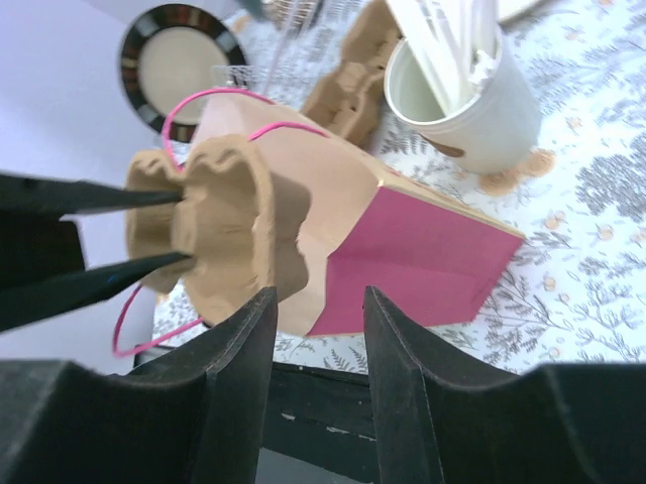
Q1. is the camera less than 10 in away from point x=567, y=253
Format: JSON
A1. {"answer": false}

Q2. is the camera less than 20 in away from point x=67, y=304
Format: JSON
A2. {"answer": true}

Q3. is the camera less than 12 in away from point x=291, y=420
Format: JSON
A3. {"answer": false}

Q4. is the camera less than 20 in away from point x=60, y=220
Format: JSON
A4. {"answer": true}

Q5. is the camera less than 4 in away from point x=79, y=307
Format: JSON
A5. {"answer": false}

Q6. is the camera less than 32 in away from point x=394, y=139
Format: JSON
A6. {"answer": true}

